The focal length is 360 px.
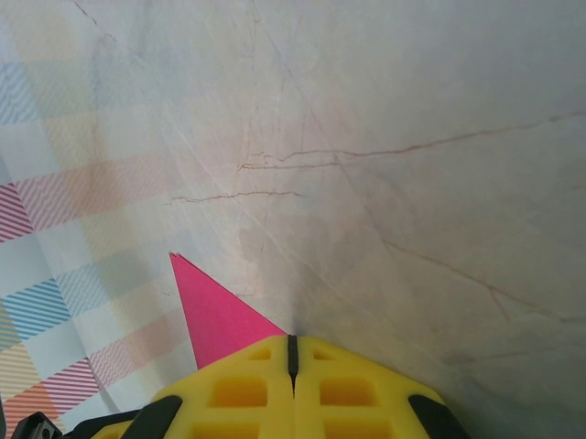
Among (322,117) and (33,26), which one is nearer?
(322,117)

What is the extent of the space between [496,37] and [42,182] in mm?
371

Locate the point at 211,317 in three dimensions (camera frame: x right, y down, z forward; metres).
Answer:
(-0.029, 0.036, 0.133)

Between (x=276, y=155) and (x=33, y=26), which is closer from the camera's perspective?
(x=276, y=155)

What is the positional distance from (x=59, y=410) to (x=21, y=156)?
1.782 ft

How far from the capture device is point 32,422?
0.191m

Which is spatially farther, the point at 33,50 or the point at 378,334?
the point at 33,50

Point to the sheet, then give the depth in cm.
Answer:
(215, 315), 13.0 cm

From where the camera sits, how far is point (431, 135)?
0.049 metres

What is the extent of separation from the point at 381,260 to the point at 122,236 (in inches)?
6.24

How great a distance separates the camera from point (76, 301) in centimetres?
44.9

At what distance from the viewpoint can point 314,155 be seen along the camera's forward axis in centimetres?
6.7

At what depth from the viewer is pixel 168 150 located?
111 millimetres

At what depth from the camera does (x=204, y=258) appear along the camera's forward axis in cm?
11.9

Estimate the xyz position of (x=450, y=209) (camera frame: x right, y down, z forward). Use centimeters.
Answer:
(2.3, -0.2, 5.1)

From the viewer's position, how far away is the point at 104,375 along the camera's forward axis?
1.712 feet

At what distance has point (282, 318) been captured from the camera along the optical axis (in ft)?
0.314

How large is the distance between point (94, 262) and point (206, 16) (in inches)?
9.58
